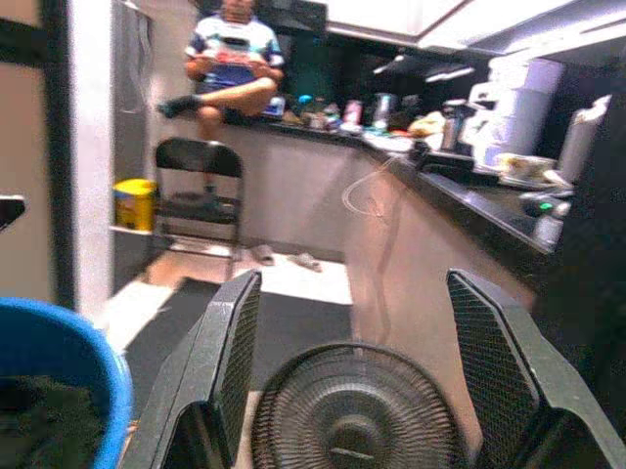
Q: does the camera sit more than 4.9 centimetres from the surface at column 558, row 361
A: Yep
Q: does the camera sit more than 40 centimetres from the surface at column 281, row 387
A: Yep
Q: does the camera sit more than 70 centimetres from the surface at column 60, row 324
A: Nope
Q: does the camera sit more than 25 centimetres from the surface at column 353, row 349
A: Yep
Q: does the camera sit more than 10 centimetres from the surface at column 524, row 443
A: Nope
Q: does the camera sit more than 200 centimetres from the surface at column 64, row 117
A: Nope
